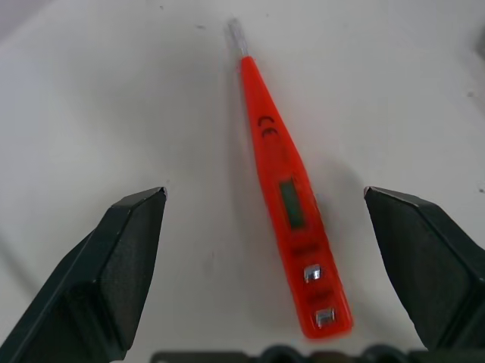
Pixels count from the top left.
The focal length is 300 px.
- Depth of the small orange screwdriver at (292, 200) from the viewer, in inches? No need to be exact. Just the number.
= 4
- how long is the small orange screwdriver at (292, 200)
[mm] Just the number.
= 120
